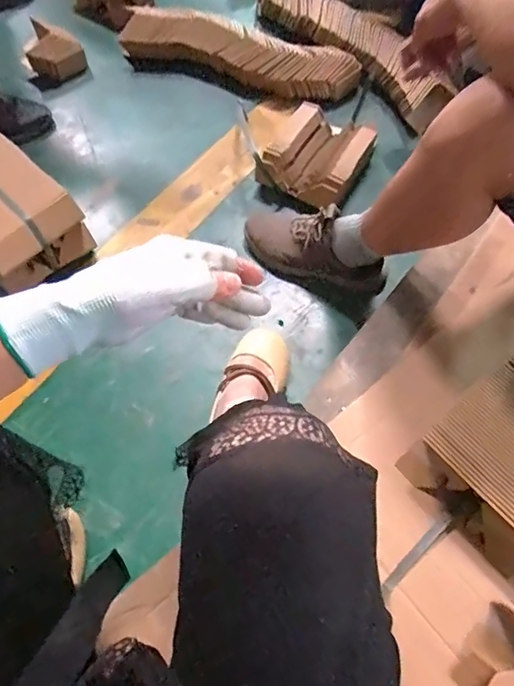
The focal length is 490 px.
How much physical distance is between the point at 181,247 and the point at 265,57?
888mm

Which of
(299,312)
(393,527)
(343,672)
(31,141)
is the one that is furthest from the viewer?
(31,141)

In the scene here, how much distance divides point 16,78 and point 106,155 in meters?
0.320

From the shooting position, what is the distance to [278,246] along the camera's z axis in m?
0.848

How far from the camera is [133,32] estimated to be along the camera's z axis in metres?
1.081

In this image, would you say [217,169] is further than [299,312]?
Yes

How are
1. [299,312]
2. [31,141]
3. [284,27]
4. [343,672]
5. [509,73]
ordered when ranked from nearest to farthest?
1. [343,672]
2. [509,73]
3. [299,312]
4. [31,141]
5. [284,27]

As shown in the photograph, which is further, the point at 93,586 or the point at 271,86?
the point at 271,86

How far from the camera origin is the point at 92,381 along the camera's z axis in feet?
2.416

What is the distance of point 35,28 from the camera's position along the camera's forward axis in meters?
1.133

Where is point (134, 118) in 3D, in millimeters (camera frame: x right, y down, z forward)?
(-256, -469, 1027)

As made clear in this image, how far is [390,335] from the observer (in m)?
0.667

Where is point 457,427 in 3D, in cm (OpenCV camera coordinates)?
(22.9, 9.6, 56.1)

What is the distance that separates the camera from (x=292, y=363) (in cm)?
81.2

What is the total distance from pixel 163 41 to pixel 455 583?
116.7 centimetres

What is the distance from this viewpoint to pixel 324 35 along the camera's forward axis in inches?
43.89

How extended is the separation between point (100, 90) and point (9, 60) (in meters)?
0.257

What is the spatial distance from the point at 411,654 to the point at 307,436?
1.102ft

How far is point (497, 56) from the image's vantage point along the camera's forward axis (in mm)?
396

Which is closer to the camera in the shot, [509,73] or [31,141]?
[509,73]

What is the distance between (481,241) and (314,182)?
0.313m

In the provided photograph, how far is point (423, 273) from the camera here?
716 millimetres

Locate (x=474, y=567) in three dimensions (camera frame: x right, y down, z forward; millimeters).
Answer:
(234, 242, 529)
